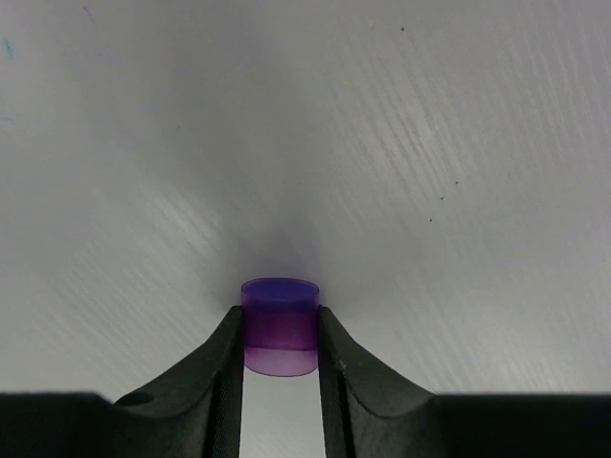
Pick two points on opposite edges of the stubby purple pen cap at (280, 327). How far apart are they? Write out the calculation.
Actual size ≈ 3.3 cm
Opposite edges: (280, 278), (280, 375)
Apparent size = 375 − 278 = 97 px
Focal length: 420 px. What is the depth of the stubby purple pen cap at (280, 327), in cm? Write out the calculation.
Depth = focal length × actual size / apparent size = 420 × 3.3 / 97 = 14.3 cm
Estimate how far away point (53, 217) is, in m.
0.137
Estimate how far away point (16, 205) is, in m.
0.135
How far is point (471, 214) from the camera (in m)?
0.136
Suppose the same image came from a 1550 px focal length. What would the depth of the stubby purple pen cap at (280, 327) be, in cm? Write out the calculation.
Depth = focal length × actual size / apparent size = 1550 × 3.3 / 97 = 52.7 cm
